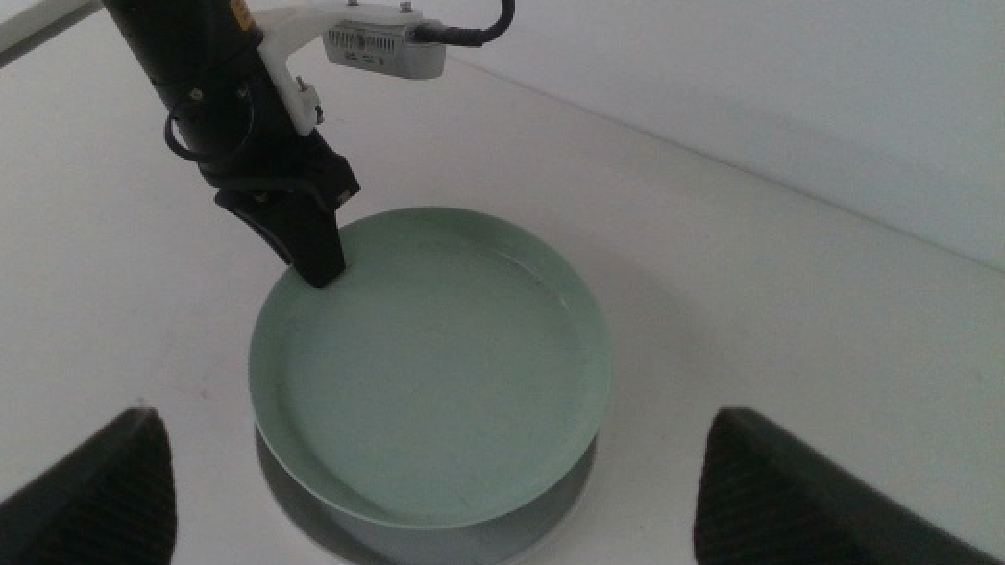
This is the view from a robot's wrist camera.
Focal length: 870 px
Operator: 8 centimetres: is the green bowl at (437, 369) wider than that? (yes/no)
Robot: Yes.
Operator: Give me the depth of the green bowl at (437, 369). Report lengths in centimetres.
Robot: Approximately 47 centimetres.
